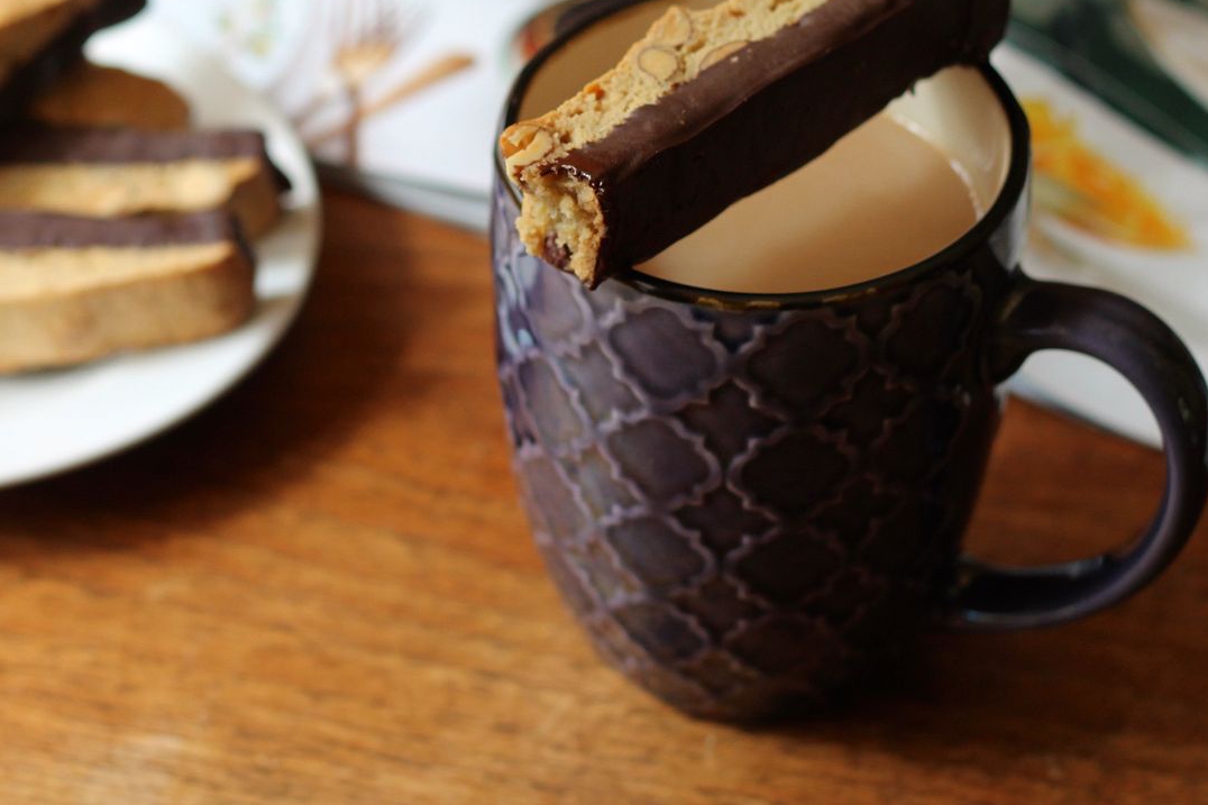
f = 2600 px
In the real world, the longest dimension of the creamy beverage in mug near [810, 203] is about 2.9 inches.
The purple ceramic mug near [810, 437] measures 4.6 inches across.
